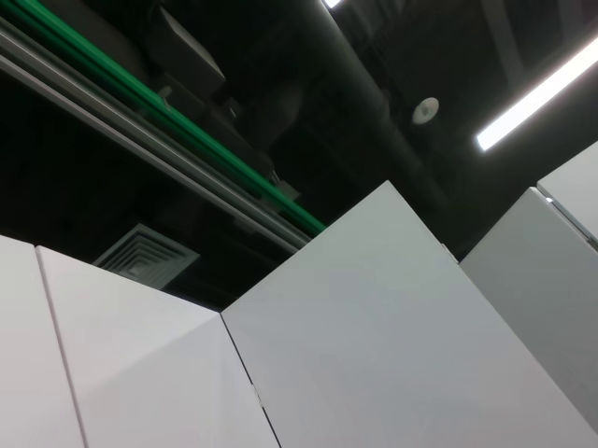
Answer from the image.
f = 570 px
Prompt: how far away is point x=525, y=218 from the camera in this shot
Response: About 1.42 metres

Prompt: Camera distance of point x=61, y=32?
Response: About 1.83 metres

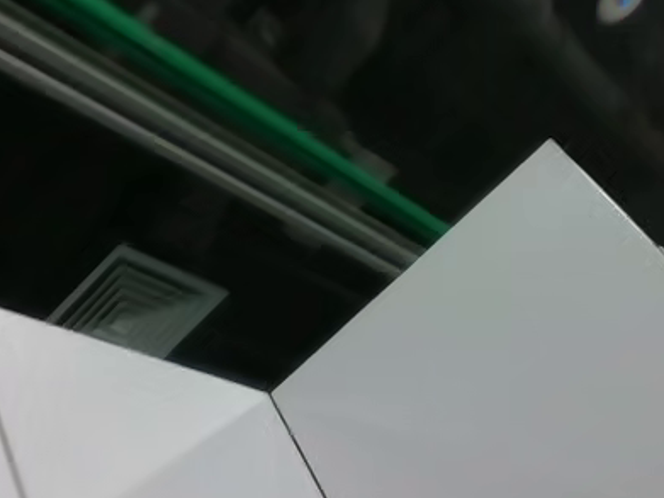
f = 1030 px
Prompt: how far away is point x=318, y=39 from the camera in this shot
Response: About 2.96 metres

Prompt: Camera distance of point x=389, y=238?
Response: About 3.26 metres

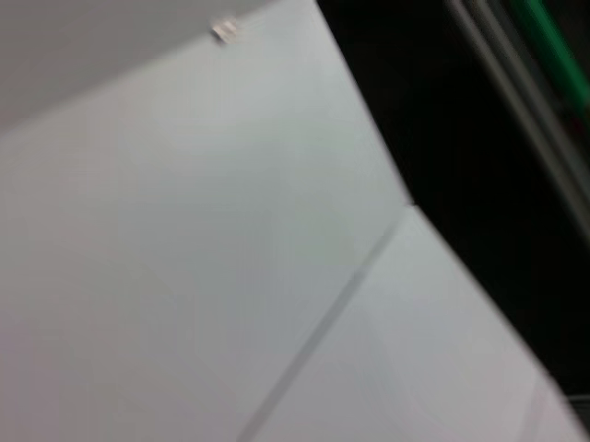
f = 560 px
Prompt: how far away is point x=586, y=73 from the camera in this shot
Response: About 1.92 metres

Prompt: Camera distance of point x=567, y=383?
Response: About 2.90 metres

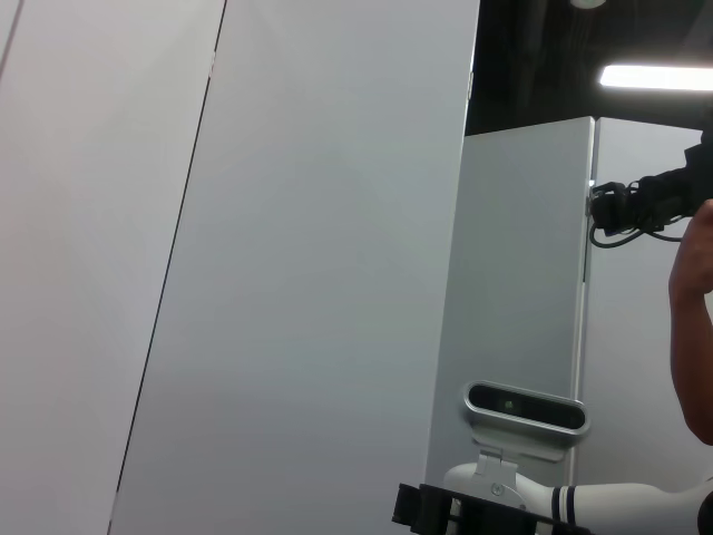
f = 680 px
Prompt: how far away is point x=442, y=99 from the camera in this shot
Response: About 1.00 metres

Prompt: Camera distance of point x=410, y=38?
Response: About 1.03 metres

